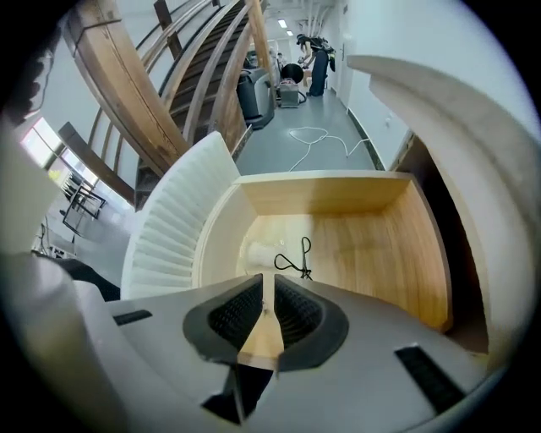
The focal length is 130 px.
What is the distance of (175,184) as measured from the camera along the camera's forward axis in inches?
4.50

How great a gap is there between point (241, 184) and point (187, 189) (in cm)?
8.2

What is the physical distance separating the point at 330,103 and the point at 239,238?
277.5 cm

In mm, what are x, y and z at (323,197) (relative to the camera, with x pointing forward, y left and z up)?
(205, -88, 29)

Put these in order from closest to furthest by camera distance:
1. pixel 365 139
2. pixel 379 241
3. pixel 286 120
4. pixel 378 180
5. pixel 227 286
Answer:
pixel 227 286, pixel 378 180, pixel 379 241, pixel 365 139, pixel 286 120

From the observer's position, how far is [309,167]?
1.03 metres

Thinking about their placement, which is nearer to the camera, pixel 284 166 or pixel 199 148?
pixel 199 148

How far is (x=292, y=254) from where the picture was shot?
229 millimetres

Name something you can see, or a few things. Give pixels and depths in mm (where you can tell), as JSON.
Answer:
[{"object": "drawer", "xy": [355, 244], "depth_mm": 212}, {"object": "black looped cord", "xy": [303, 269]}]

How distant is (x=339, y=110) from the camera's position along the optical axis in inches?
61.95

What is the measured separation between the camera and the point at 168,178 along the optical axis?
0.360 feet

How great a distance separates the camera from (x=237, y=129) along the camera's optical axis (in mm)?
1142

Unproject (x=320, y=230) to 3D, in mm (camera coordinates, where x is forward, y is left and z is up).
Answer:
(239, -97, -31)

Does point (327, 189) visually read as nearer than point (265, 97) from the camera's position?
Yes

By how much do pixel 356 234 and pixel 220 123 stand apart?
117.9 cm

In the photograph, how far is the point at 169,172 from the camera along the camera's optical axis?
11.2 cm

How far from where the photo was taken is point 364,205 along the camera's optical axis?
21.2 cm

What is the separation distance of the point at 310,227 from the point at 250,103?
5.351 feet
